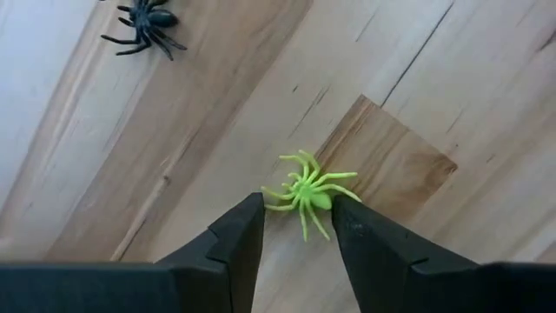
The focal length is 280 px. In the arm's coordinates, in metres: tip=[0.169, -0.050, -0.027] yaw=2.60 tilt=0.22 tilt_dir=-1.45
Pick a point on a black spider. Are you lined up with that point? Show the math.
Black spider: pixel (144, 24)
Going straight down, the gripper lands at: (306, 208)
Offset right in the image: about -0.053 m
Offset up in the image: about 0.066 m
Image right, in the arm's axes = (cos(yaw), sin(yaw)) = (cos(2.60), sin(2.60)) = (-0.857, 0.516)
Image up, in the arm's axes = (-sin(yaw), cos(yaw)) = (-0.516, -0.857)
Move = offset right * image right + offset up * image up = -0.053 * (-0.857, 0.516) + 0.066 * (-0.516, -0.857) = (0.011, -0.084) m
Goal = tip + move = (0.169, -0.050) + (0.011, -0.084) = (0.180, -0.134) m
Length of the move = sqrt(0.011^2 + (-0.084)^2) = 0.085 m
Lined up (within 0.02 m)? 0.085 >= 0.02, so no
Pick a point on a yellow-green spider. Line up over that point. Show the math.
Yellow-green spider: pixel (306, 193)
Going straight down, the gripper lands at: (306, 208)
Offset right in the image: about 0.000 m
Offset up in the image: about 0.009 m
Image right, in the arm's axes = (cos(yaw), sin(yaw)) = (cos(2.60), sin(2.60)) = (-0.857, 0.516)
Image up, in the arm's axes = (-sin(yaw), cos(yaw)) = (-0.516, -0.857)
Move = offset right * image right + offset up * image up = 0.000 * (-0.857, 0.516) + 0.009 * (-0.516, -0.857) = (-0.005, -0.008) m
Goal = tip + move = (0.169, -0.050) + (-0.005, -0.008) = (0.164, -0.058) m
Length of the move = sqrt((-0.005)^2 + (-0.008)^2) = 0.009 m
Lined up before the move (within 0.02 m)? 0.009 < 0.02, so yes
